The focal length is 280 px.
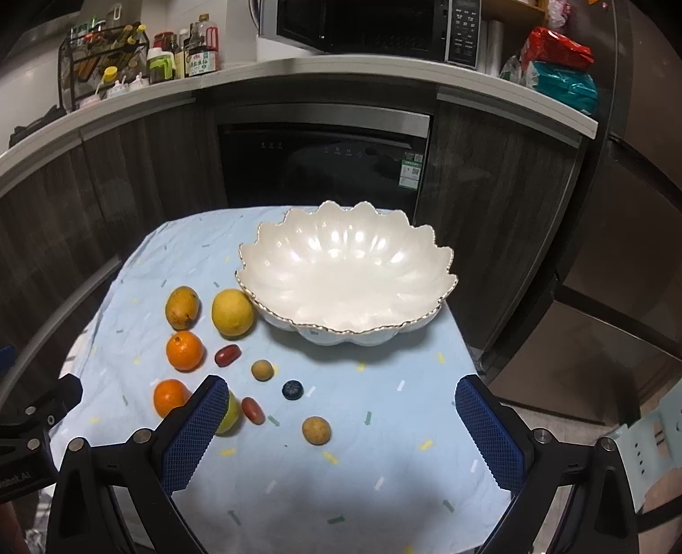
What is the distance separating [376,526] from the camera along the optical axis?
0.161 metres

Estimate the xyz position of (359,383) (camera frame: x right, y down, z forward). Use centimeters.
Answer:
(2.0, 11.3, 27.9)

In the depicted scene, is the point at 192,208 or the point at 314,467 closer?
the point at 314,467

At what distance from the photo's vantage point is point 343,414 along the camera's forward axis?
24.9 cm

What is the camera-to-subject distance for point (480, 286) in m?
0.660

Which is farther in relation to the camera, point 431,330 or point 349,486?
point 431,330

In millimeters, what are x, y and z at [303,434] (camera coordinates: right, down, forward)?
(-35, 145, 224)

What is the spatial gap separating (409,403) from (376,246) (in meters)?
0.260

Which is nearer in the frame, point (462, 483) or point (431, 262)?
point (462, 483)

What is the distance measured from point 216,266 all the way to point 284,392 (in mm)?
263

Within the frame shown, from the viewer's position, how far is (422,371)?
0.289 metres

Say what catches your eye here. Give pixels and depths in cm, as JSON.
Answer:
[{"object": "scalloped white ceramic bowl", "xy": [347, 279], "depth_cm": 40.1}, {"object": "dark blueberry", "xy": [292, 389], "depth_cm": 25.9}]

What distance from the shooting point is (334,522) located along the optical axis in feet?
0.539

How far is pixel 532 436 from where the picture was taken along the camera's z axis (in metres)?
0.058

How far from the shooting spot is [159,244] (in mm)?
466

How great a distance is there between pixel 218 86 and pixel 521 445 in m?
0.878

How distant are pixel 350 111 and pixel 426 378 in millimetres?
542

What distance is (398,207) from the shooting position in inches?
24.93
